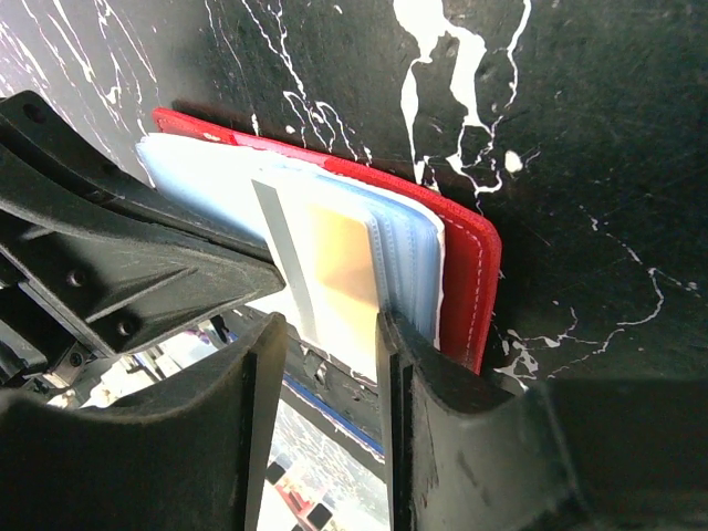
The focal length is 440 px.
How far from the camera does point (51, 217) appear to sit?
14.4 centimetres

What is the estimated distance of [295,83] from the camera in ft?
0.395

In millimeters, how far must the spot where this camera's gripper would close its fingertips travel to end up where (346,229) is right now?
37

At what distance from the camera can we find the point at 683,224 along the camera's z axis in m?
0.075

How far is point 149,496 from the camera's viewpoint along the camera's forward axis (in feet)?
0.179

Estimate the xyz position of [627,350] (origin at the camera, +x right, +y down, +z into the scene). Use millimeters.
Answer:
(63, 18, 99)

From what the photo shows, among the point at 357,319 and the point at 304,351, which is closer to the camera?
the point at 357,319

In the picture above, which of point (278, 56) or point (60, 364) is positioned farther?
point (60, 364)

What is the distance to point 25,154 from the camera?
0.509 ft

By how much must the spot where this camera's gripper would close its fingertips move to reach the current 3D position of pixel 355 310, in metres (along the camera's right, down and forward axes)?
(0.008, -0.002, 0.006)

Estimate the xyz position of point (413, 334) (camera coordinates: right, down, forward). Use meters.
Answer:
(0.016, 0.017, 0.116)

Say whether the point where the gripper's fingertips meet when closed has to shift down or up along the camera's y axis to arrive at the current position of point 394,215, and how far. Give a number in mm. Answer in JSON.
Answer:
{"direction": "up", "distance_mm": 31}

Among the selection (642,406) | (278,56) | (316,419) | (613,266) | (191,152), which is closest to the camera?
(642,406)

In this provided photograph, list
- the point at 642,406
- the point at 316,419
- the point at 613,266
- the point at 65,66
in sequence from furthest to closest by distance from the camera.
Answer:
the point at 316,419 > the point at 65,66 > the point at 613,266 > the point at 642,406

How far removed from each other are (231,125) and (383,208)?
0.077 meters

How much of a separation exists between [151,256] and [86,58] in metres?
0.120

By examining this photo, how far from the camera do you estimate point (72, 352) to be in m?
0.176

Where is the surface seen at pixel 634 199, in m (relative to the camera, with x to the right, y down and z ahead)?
(0.051, -0.013, 0.078)

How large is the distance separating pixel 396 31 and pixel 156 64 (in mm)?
119

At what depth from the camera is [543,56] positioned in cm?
7.4

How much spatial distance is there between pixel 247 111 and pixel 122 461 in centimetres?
12.2

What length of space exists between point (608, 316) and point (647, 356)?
0.040 feet

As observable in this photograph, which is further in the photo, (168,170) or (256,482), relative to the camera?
(168,170)

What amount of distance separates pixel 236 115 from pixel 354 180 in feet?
0.186

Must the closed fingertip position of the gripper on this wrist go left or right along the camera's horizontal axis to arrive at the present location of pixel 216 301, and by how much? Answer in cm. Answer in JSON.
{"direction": "left", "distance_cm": 5.0}

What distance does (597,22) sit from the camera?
66mm

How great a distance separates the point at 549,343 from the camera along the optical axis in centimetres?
11.5
